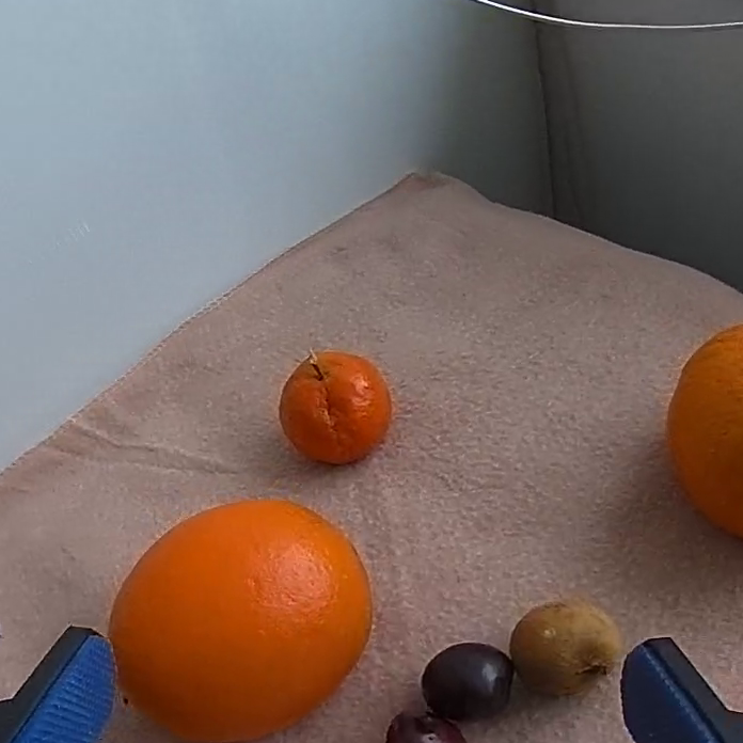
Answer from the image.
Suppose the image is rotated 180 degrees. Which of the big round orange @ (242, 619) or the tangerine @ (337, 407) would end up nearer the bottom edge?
the tangerine

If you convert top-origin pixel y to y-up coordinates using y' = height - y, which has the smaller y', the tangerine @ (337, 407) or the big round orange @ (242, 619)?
the big round orange

